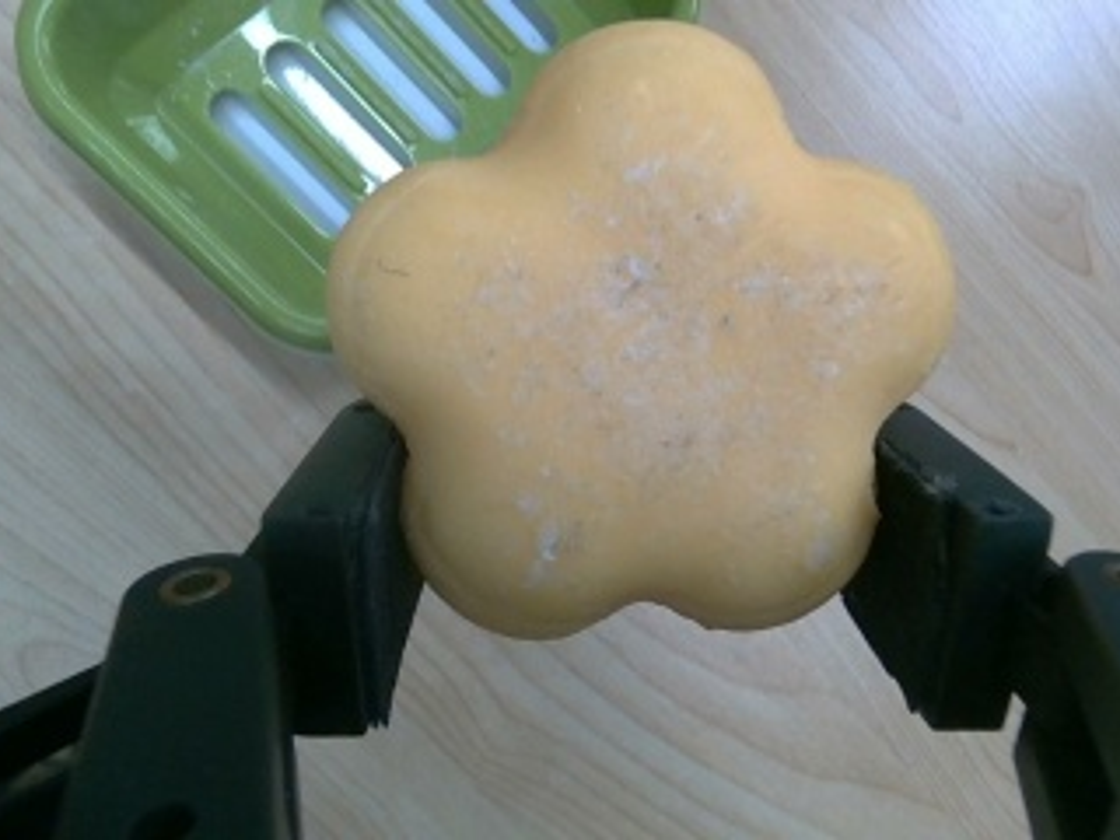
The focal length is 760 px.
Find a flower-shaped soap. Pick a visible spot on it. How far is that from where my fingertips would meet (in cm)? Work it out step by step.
Where the fingertips would meet: pixel (639, 463), depth ≈ 11.2 cm
Flower-shaped soap: pixel (638, 295), depth ≈ 7.0 cm
Ahead = object depth - fingertip depth = 7.0 - 11.2 = -4.2 cm
Right of the fingertips ≈ -0.3 cm
Down from the fingertips ≈ -1.8 cm
Total distance = √(ahead² + right² + down²) = √((-4.2)² + (-0.3)² + (-1.8)²) = 4.6 cm
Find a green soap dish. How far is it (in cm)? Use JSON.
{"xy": [243, 110], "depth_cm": 16.9}
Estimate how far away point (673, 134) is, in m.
0.067
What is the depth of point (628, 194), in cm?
6.8
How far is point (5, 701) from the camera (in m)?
0.171
